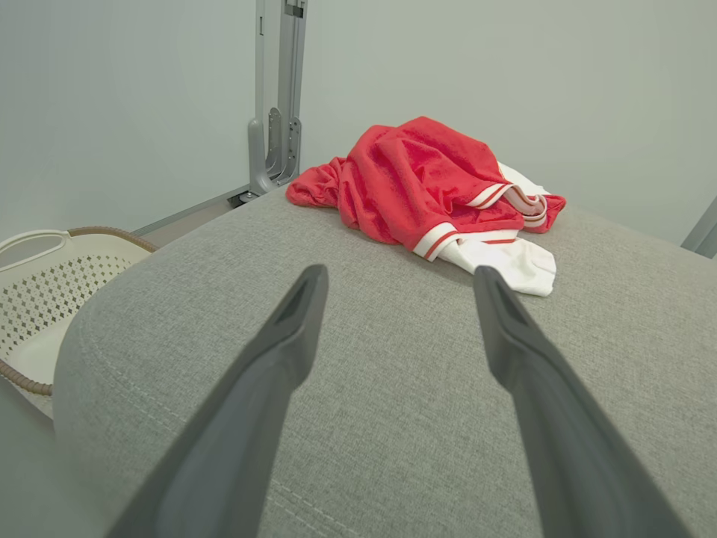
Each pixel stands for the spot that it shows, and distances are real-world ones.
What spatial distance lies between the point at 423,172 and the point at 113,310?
28.1 centimetres

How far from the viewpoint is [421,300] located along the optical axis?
274 mm

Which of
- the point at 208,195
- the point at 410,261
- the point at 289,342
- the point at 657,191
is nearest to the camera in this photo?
the point at 289,342

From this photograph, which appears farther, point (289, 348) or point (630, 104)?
point (630, 104)

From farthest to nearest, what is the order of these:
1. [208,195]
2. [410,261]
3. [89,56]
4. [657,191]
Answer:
[208,195], [657,191], [89,56], [410,261]

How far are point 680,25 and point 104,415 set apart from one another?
0.91 meters

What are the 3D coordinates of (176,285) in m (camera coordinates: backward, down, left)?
(-0.276, 0.011, 0.131)

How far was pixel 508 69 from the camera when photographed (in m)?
0.70

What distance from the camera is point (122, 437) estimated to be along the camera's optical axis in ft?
0.69

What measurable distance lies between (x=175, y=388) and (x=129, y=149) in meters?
0.58

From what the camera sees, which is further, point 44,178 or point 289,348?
point 44,178

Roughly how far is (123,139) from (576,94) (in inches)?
32.71

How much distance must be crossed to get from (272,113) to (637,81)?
31.50 inches

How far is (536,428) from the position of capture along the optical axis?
0.06 meters

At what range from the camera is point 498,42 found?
0.69 metres

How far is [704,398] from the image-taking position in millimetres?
227

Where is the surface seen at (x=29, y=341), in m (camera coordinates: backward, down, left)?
(-0.561, 0.106, 0.484)

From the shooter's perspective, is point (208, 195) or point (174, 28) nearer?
point (174, 28)

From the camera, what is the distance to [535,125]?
2.377 ft

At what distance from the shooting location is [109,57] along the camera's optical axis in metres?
0.55

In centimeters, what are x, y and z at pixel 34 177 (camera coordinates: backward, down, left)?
(-53.7, -13.1, 46.2)

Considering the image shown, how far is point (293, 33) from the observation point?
86.7 cm

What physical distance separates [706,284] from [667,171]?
43.8cm
